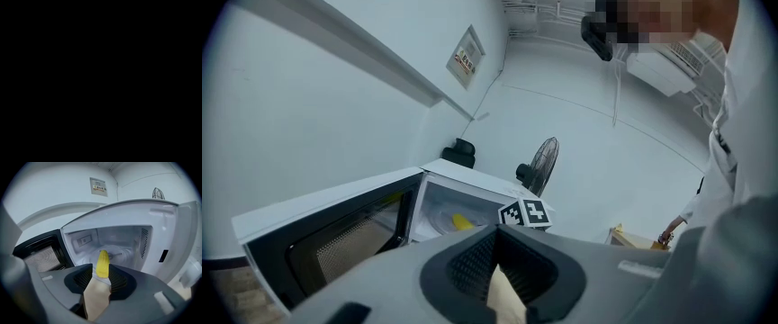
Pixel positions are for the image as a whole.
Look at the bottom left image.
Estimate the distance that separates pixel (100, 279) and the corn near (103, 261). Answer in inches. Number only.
3.5
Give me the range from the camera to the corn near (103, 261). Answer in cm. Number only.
16.4
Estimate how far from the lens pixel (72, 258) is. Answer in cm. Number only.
24.1
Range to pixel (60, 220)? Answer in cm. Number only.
72.8
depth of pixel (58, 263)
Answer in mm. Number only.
197
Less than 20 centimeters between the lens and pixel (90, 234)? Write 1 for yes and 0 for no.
0
